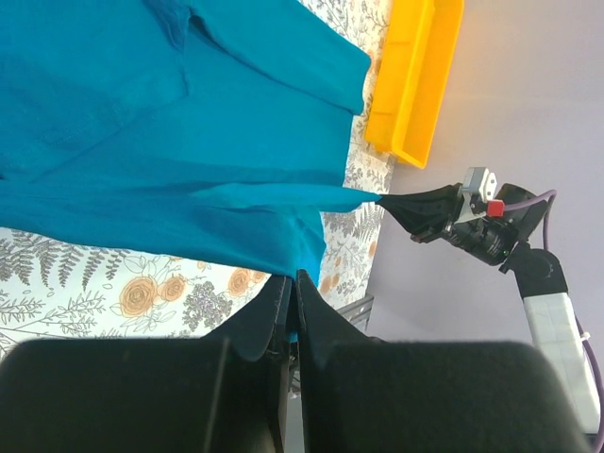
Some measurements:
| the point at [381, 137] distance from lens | 658mm |
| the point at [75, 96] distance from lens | 259mm |
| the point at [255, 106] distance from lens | 417mm |
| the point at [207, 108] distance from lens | 362mm |
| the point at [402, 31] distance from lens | 636mm |
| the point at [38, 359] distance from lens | 32mm |
